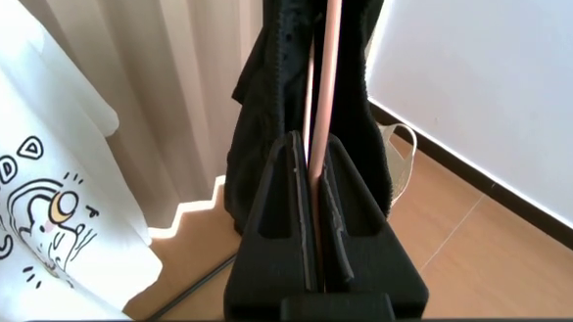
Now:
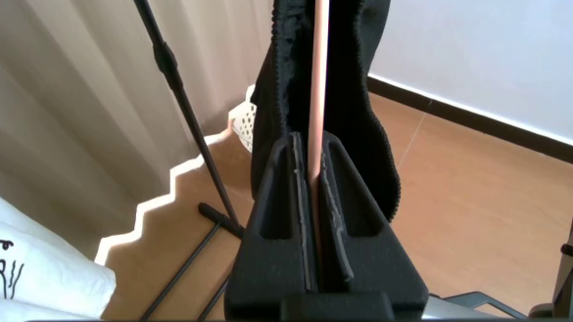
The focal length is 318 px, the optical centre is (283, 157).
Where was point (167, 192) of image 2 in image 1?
[211, 199]
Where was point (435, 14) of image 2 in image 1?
[522, 101]
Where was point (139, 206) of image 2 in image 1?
[180, 205]
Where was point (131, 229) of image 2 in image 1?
[169, 226]
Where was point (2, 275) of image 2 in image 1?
[76, 237]
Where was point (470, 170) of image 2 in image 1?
[522, 268]
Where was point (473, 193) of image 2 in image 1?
[521, 294]
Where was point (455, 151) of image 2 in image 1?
[509, 243]
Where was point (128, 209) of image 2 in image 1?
[172, 206]
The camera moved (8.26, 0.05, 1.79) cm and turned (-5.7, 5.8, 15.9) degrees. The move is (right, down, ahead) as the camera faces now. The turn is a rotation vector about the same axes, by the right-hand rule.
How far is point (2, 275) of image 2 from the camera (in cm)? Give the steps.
Same point in image 1: (76, 237)
Lens distortion: small
Without the rotation = (76, 237) rotated by (5.7, -5.8, -15.9) degrees = (62, 269)
Disparity in x = 62 - 2 = 60 px
Pixels from centre = 62 - 283 = -221 px
Depth = (focal length * move right - pixels from centre * move ahead) / disparity = (318 * 8.26 - (-221) * 1.79) / 60 = (2626.68 - (-395.59)) / 60 = 3022.27 / 60 = 50.4 cm
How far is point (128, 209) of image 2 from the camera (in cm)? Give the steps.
Same point in image 1: (172, 206)
Lens distortion: small
Without the rotation = (172, 206) rotated by (5.7, -5.8, -15.9) degrees = (151, 209)
Disparity in x = 151 - 128 = 23 px
Pixels from centre = 151 - 283 = -132 px
Depth = (focal length * move right - pixels from centre * move ahead) / disparity = (318 * 8.26 - (-132) * 1.79) / 23 = (2626.68 - (-236.28)) / 23 = 2862.96 / 23 = 124.5 cm
